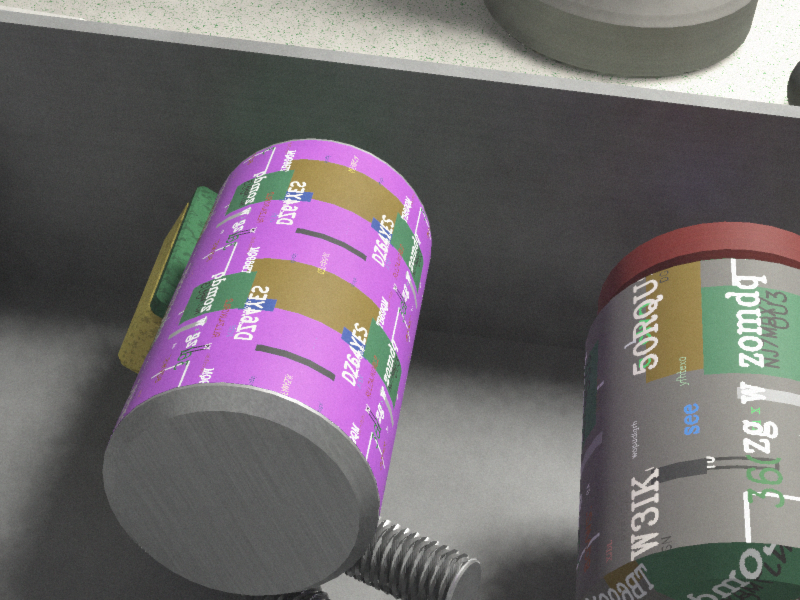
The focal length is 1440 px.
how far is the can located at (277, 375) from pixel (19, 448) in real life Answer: 20.6 cm.
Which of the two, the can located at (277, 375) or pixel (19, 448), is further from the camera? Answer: Pixel (19, 448).
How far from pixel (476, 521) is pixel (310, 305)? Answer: 16.5 cm.
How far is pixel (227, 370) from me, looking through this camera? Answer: 32.4 cm.
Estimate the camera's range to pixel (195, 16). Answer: 71.0 cm.
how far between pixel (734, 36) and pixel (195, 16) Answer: 26.4 cm.
